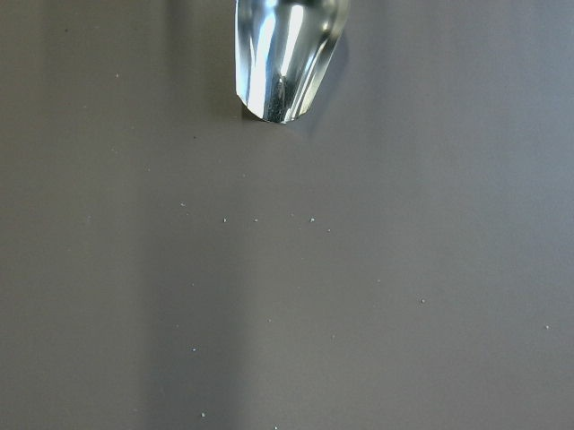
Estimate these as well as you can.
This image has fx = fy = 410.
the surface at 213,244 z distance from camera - 38 centimeters
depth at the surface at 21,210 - 39 centimeters
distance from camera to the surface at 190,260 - 38 centimeters
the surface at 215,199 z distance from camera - 39 centimeters
